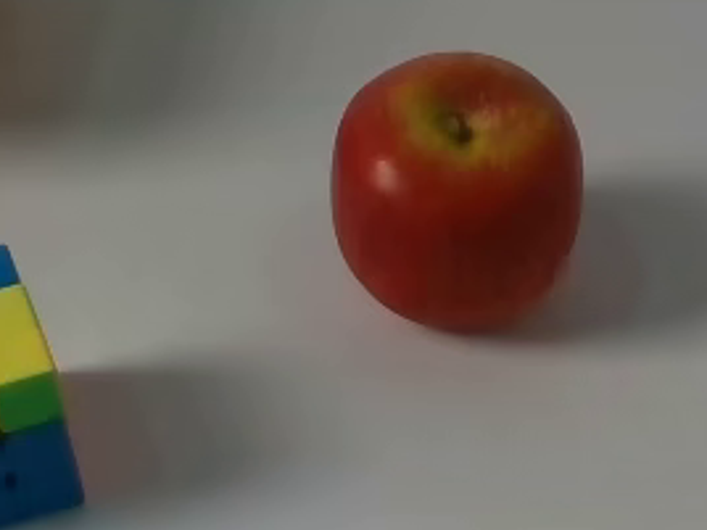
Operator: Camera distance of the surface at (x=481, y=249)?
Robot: The surface at (x=481, y=249) sits about 462 mm away.
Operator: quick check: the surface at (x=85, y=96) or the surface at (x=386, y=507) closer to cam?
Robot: That's the surface at (x=386, y=507).
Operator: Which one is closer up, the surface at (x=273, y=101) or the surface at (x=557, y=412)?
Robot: The surface at (x=557, y=412) sits closer.
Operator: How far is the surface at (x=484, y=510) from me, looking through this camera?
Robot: 456 mm, roughly.
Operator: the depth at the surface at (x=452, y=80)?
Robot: That's 472 mm.
